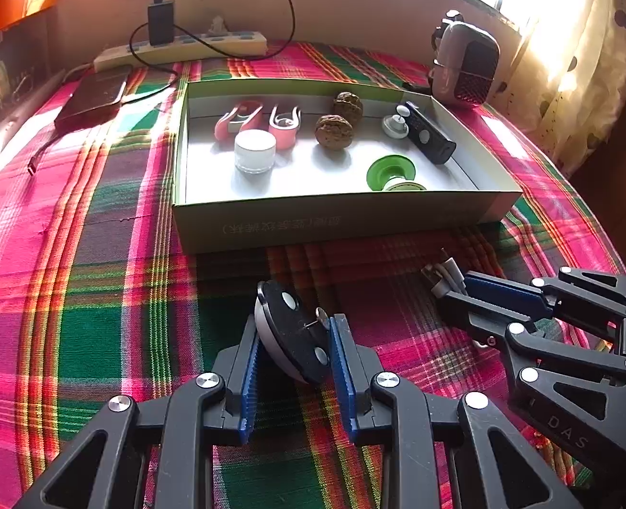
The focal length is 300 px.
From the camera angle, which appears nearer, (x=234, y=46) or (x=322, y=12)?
(x=234, y=46)

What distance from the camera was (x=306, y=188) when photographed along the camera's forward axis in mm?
186

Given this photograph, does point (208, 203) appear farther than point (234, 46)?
No

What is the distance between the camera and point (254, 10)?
0.38m

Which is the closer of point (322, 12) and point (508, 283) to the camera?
point (508, 283)

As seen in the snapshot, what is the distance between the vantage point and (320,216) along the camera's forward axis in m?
0.14

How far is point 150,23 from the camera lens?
0.27 m

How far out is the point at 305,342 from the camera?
0.10 metres

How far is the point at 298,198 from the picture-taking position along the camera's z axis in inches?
5.04

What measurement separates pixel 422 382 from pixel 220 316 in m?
0.10

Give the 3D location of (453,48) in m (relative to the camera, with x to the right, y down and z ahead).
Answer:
(0.192, -0.269, 0.288)

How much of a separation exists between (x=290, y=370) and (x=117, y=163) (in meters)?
0.19

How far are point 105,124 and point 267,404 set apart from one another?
0.859ft

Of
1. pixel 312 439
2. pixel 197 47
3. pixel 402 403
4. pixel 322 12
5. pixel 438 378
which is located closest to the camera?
pixel 402 403

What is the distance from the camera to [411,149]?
9.63 inches

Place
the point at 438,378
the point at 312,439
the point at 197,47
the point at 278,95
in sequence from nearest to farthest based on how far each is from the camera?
the point at 312,439
the point at 438,378
the point at 278,95
the point at 197,47

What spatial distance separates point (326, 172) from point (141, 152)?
0.14 metres

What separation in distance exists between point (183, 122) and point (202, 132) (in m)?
0.03

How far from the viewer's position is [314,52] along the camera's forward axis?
40.5 centimetres

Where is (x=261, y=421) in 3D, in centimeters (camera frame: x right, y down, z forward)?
(-2.0, 6.7, 10.4)

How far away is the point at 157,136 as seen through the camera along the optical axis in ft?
0.65

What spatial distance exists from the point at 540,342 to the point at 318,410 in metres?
0.10

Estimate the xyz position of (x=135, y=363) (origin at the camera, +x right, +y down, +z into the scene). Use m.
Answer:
(-0.077, 0.048, 0.106)
